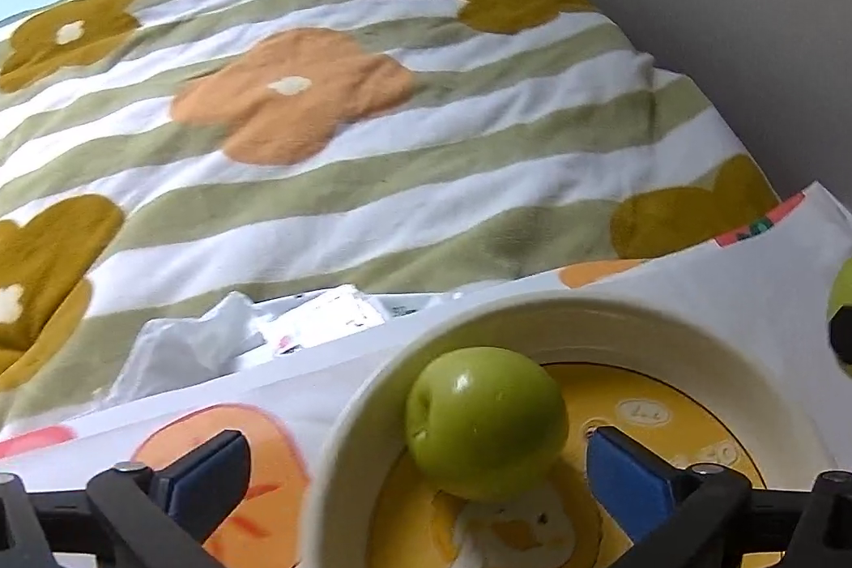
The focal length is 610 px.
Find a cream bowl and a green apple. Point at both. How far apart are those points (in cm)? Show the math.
Cream bowl: at (709, 370), depth: about 23.0 cm
Green apple: at (483, 422), depth: about 19.1 cm
Offset across the image: about 10.1 cm
Depth offset = 23.0 - 19.1 = 3.9 cm
Distance = sqrt(offset across the image^2 + depth offset^2) = sqrt(10.1^2 + 3.9^2) = 10.8 cm
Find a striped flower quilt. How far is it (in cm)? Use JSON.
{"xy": [283, 121], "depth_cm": 65.3}
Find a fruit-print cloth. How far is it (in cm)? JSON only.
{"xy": [794, 258], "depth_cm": 29.3}
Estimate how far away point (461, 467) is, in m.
0.19
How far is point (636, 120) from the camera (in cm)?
64.2
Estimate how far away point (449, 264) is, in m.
0.52
